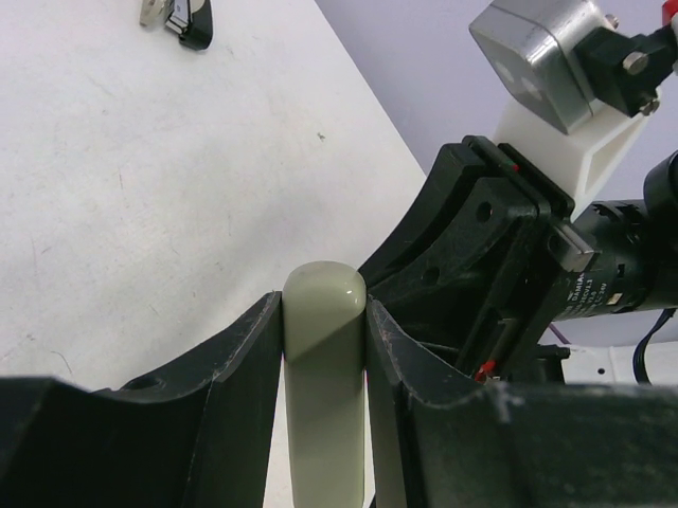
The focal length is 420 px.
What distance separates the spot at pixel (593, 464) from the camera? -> 2.9 centimetres.
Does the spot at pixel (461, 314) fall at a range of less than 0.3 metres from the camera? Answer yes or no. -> Yes.
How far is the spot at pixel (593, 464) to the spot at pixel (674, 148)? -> 70.9 centimetres.
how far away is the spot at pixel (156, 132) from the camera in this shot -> 36.7 centimetres.
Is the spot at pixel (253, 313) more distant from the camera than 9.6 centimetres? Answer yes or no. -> Yes.
